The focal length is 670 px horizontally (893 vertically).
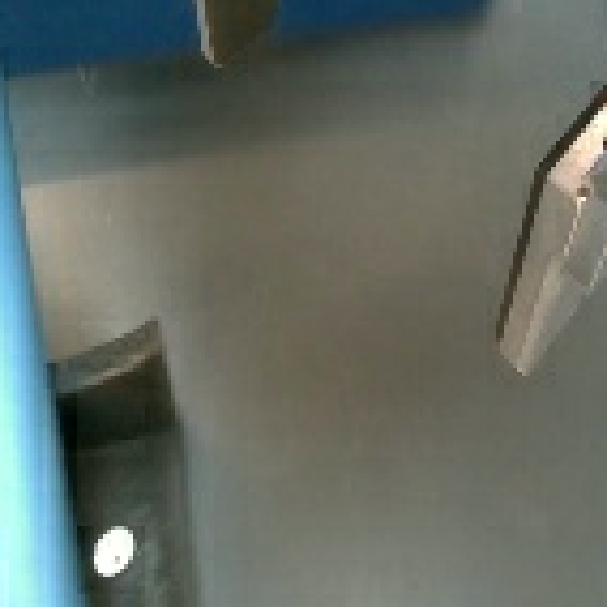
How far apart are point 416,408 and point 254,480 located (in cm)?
6.0

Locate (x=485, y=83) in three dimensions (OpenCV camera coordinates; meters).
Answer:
(0.075, -0.069, 0.272)

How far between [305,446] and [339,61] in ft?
0.382

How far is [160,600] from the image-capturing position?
0.669 ft

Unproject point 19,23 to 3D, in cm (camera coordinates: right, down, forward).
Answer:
(-9.6, -7.1, 22.8)

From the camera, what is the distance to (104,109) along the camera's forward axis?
0.248 m

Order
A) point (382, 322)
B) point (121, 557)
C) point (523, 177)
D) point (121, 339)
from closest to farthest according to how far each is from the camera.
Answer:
point (121, 339), point (121, 557), point (382, 322), point (523, 177)

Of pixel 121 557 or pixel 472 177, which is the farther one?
pixel 472 177

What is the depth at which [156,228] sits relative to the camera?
0.239 m

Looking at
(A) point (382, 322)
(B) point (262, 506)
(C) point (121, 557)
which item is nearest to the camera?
(C) point (121, 557)

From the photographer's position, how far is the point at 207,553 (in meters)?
0.215

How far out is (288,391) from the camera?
231 mm

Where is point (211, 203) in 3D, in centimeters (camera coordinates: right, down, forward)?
(-3.3, -2.7, 24.4)

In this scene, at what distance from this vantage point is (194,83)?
0.837 feet

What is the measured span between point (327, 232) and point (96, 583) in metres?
0.117

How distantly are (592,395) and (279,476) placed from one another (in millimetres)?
118

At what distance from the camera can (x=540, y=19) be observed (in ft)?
0.930

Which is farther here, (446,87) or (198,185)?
(446,87)

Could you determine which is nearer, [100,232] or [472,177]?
[100,232]

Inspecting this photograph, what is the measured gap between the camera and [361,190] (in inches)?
9.95

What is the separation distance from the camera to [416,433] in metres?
0.232

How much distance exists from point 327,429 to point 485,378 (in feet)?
0.198

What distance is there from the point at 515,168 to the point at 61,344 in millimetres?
177
